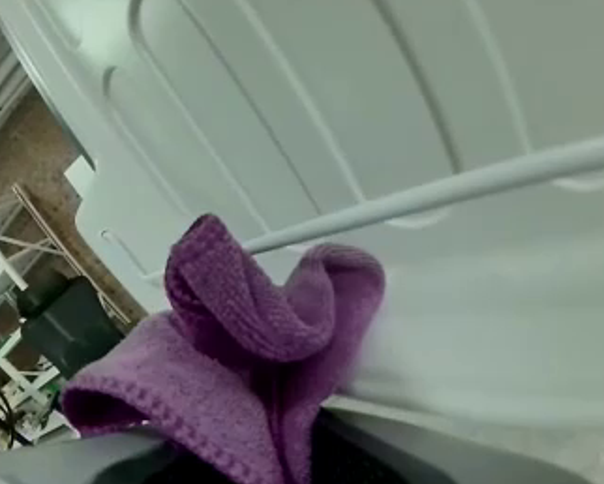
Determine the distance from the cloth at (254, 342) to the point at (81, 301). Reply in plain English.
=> The cloth at (254, 342) and the point at (81, 301) are 1694 millimetres apart.
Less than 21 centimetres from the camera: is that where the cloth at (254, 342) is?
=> yes
